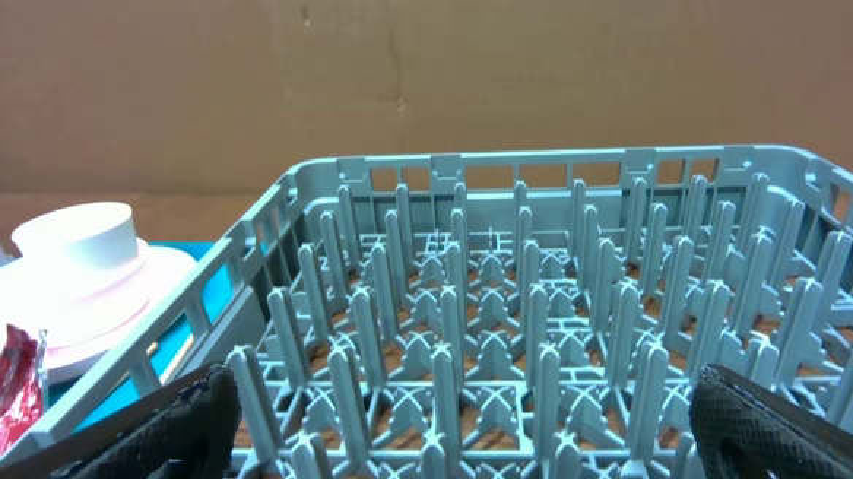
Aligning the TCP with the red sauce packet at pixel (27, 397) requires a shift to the left.
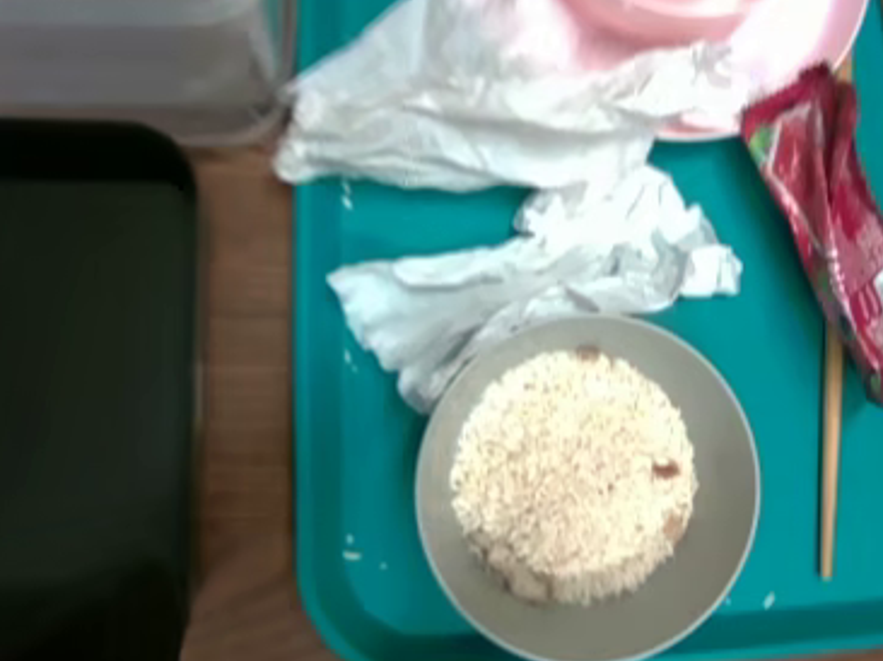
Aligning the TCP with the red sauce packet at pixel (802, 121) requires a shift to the right.
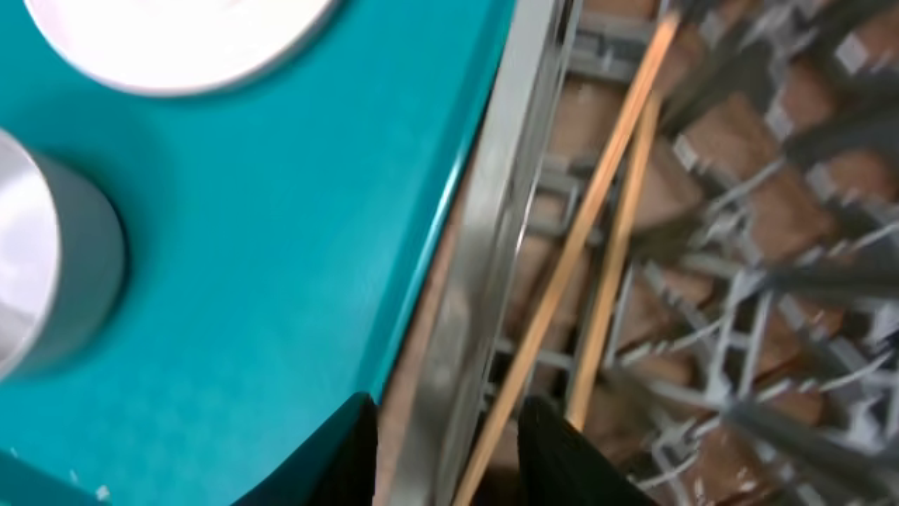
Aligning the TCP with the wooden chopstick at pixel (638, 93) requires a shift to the right.
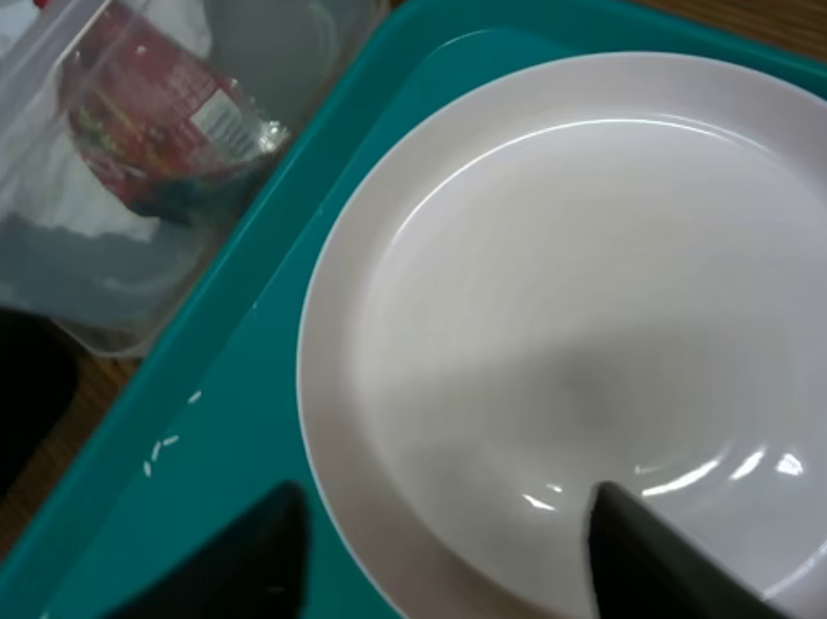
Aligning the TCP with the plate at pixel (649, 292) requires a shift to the right.
